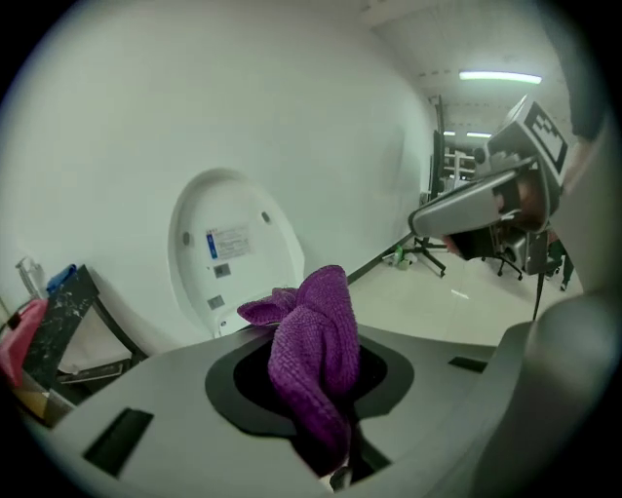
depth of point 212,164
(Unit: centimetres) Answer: 43.1cm from the camera.
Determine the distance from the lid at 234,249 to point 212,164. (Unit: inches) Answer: ~12.8in
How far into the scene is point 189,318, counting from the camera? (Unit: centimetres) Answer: I'd say 38.3cm.
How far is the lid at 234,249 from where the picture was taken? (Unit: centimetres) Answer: It's 47.3cm away.
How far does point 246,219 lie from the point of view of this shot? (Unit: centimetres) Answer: Point 246,219 sits about 48.3cm away.
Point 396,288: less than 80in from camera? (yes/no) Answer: yes
